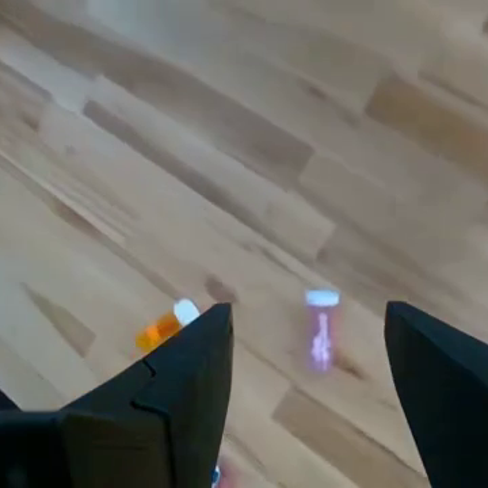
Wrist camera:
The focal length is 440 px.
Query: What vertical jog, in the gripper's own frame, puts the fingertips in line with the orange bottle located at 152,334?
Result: down by 168mm
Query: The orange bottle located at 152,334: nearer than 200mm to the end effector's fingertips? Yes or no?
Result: no
